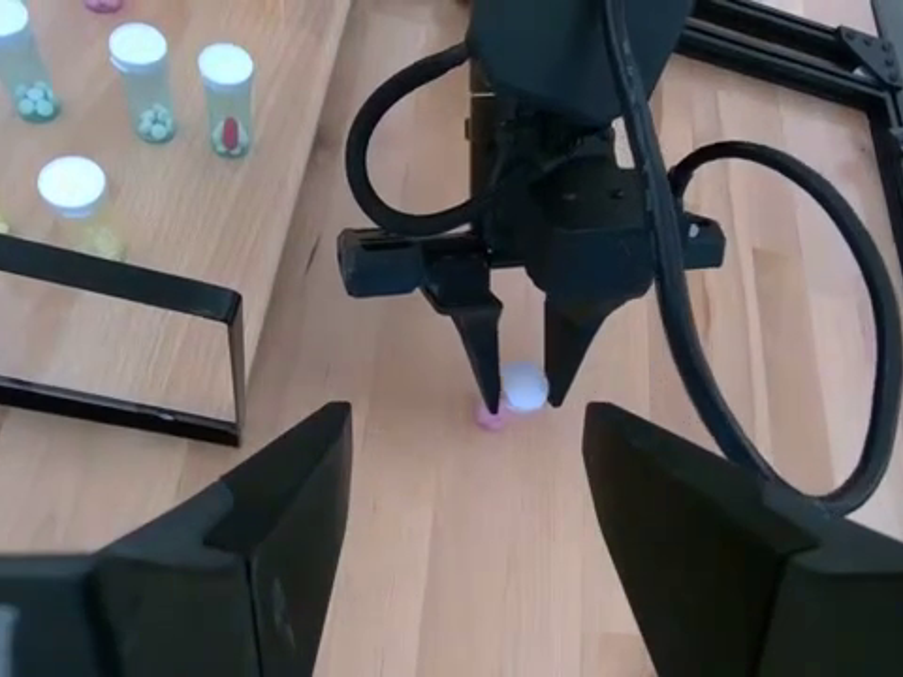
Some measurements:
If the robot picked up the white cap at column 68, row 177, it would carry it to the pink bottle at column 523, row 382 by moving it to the right in the frame.
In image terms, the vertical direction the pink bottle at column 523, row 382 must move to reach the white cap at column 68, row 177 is up.
